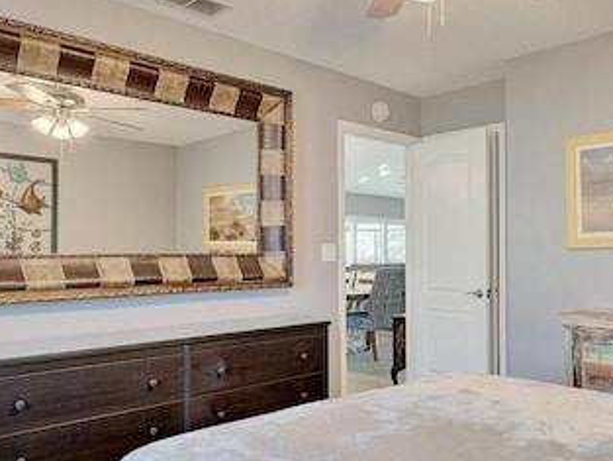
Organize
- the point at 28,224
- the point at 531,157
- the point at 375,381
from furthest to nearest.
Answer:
the point at 375,381
the point at 531,157
the point at 28,224

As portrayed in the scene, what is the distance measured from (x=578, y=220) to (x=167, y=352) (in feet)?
7.90

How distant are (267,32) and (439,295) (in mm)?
2174

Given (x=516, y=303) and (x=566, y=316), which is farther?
(x=516, y=303)

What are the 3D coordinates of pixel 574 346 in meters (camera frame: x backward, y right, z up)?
(-2.88, 1.43, -0.61)

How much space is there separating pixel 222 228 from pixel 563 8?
2.20m

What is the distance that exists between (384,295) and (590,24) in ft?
12.6

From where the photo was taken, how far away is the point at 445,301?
418 cm

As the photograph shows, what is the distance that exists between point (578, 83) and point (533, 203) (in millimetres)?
769

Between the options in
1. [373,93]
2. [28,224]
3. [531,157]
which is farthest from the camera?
[373,93]

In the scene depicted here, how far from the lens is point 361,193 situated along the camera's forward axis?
11079 millimetres

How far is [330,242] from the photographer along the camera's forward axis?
3.90m

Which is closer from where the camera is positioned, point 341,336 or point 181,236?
point 181,236

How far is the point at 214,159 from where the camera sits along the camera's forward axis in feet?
11.4

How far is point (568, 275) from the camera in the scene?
335 centimetres

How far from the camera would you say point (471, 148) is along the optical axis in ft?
13.2

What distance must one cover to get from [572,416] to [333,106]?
2.84 m

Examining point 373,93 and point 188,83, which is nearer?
point 188,83

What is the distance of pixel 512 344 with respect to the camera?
3.66 m

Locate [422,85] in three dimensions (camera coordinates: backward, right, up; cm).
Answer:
(-431, 89, 108)

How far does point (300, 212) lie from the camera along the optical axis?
376cm

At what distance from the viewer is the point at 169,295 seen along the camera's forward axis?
3.19m

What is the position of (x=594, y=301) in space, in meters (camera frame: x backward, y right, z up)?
(-3.21, 1.71, -0.42)
